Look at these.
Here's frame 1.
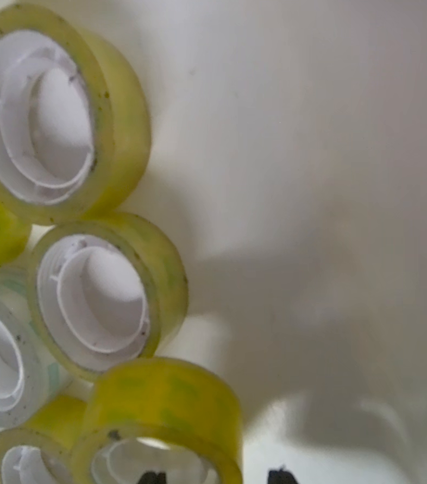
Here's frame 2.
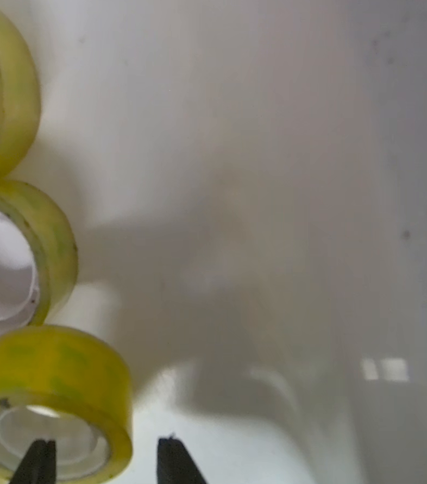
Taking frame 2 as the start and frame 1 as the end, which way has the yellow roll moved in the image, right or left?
Right
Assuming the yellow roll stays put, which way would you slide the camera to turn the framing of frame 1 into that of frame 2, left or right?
Right
